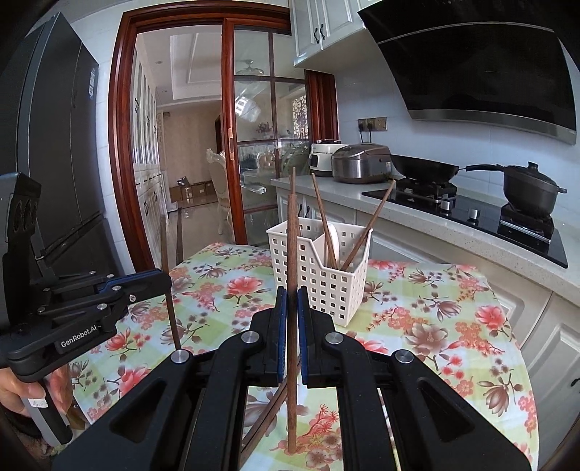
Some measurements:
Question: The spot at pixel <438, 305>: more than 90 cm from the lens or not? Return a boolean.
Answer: False

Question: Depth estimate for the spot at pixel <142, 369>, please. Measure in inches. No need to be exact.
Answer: 10 in

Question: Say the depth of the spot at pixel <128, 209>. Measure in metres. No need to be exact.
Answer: 1.13 m

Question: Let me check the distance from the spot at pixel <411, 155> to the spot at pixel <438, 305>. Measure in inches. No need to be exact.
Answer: 41 in

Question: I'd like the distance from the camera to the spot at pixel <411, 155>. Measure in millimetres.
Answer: 1083 mm

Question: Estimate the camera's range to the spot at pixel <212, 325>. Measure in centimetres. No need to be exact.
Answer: 36 cm

